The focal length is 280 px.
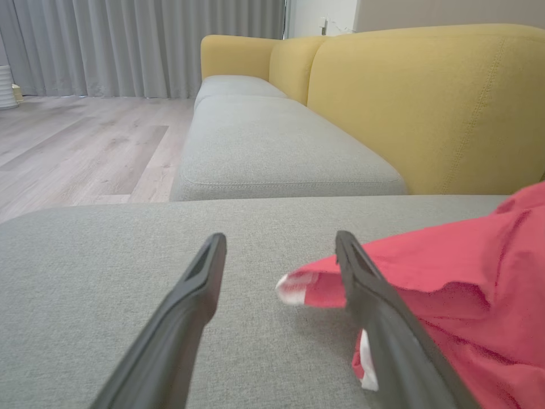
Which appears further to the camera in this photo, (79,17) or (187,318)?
(79,17)

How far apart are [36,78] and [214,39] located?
2241 mm

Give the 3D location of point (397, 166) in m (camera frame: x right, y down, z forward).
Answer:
(0.354, -0.109, 0.781)

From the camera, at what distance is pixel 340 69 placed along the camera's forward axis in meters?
1.143

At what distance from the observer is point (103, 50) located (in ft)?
10.299

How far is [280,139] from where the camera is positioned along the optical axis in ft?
2.460

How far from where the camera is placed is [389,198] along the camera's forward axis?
465 mm

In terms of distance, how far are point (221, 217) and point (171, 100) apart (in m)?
3.355

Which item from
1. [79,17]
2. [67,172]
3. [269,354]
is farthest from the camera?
[79,17]

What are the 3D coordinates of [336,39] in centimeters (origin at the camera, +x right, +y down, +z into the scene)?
(29.4, -75.3, 127.4)

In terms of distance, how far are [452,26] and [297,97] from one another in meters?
1.083

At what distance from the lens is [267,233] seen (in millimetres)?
343

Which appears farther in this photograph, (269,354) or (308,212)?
(308,212)

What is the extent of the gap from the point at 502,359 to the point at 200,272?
199 millimetres

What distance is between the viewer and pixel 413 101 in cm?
71.7

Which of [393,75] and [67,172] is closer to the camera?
[393,75]

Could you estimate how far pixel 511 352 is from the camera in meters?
0.155

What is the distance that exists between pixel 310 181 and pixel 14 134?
2300mm

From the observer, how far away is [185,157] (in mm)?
693

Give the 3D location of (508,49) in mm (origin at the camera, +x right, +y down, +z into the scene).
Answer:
(461, -304, 521)

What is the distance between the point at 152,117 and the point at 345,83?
1.942 metres

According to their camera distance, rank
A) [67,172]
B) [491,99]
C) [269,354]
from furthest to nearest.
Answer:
[67,172] → [491,99] → [269,354]

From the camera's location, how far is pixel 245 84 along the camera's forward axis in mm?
2009
